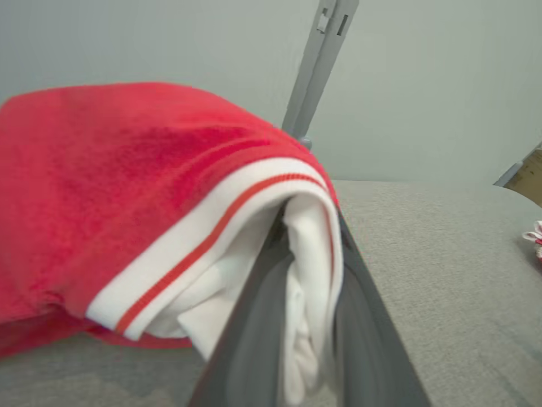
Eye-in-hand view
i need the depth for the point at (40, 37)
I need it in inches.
11.8 in.
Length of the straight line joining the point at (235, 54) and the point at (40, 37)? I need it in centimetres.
23.0 cm.
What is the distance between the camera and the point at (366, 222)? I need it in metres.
0.278 m.
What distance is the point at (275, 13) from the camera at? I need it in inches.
15.5 in.
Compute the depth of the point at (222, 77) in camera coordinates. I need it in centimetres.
43.0 cm.
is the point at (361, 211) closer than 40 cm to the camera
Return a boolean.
True
